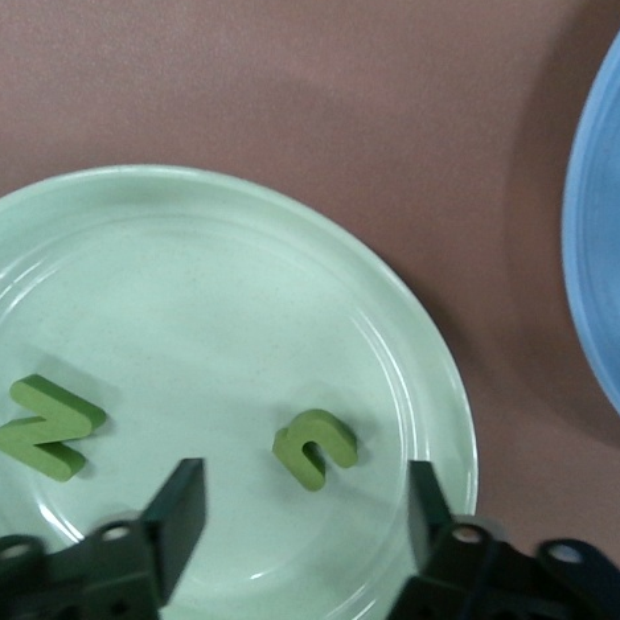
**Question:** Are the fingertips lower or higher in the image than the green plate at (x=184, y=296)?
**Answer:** lower

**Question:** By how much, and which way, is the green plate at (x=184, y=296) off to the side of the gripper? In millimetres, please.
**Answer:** left by 41 mm

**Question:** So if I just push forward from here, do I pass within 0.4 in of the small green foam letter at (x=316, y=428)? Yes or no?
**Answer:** no

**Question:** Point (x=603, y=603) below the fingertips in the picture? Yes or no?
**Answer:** yes

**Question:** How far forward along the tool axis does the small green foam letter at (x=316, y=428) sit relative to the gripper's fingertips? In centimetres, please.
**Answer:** 1.1 cm

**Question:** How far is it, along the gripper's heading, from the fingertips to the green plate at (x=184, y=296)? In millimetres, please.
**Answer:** 14 mm

